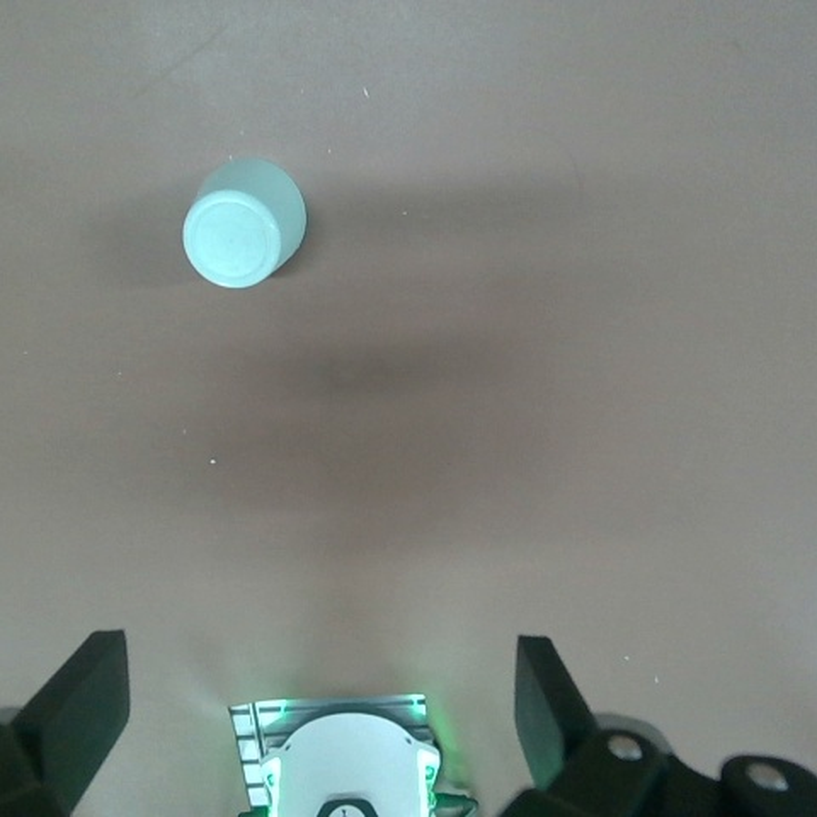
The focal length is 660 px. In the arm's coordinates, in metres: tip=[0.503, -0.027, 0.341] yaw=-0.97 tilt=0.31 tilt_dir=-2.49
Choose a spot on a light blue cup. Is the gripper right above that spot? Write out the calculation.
Light blue cup: at (244, 225)
Spot straight below the gripper: (342, 296)
Error right in the picture ≈ -0.053 m
Error up in the picture ≈ 0.064 m
Picture right, in the arm's axes = (cos(yaw), sin(yaw)) = (cos(-0.97), sin(-0.97)) = (0.565, -0.825)
Picture up, in the arm's axes = (-sin(yaw), cos(yaw)) = (0.825, 0.565)
Move = error right * picture right + error up * picture up = -0.053 * (0.565, -0.825) + 0.064 * (0.825, 0.565) = (0.023, 0.080) m
Target = tip + move = (0.503, -0.027) + (0.023, 0.080) = (0.526, 0.053) m
Distance to move = sqrt(0.023^2 + 0.080^2) = 0.083 m
Lined up (within 0.02 m)? 0.083 >= 0.02, so no
